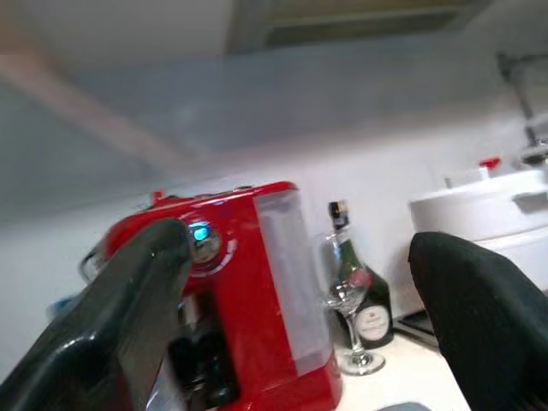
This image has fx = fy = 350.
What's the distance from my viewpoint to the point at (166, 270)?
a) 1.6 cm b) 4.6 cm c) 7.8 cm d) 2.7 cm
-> c) 7.8 cm
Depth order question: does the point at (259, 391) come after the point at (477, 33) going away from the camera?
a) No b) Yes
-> a) No
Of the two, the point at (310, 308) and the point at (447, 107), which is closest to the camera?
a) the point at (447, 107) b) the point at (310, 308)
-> b) the point at (310, 308)
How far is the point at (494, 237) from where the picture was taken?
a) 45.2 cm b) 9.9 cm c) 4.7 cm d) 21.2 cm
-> a) 45.2 cm
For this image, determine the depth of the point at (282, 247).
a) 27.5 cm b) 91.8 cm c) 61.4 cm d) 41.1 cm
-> d) 41.1 cm
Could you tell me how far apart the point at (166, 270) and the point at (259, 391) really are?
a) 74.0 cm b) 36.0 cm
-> b) 36.0 cm
